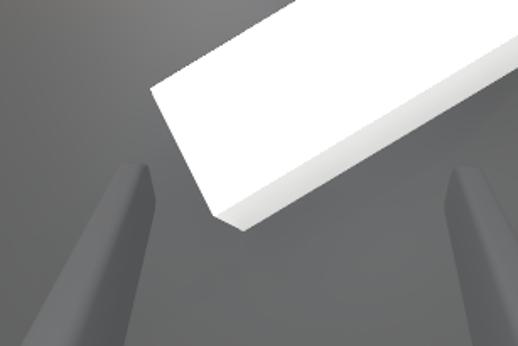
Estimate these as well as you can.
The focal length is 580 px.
Distance, please: fingertips to the block near column 378, row 51.
0.079m
Is point column 299, row 302 less than 0.2m from where the fingers end? Reply YES or NO.
YES
